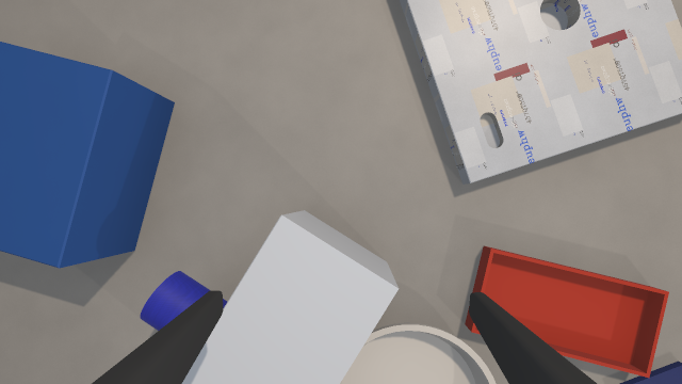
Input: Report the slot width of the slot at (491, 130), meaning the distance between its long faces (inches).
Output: 0.4
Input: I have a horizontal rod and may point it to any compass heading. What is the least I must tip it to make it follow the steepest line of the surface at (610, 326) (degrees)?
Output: 0
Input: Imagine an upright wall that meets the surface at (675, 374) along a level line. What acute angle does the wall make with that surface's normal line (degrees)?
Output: 1
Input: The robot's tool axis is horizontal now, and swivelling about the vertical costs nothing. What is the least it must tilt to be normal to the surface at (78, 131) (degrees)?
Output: 90
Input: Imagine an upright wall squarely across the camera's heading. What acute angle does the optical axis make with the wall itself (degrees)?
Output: 3
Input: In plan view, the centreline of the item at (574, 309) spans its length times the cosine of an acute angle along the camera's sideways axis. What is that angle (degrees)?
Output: 14
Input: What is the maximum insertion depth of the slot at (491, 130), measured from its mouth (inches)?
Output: 0.2
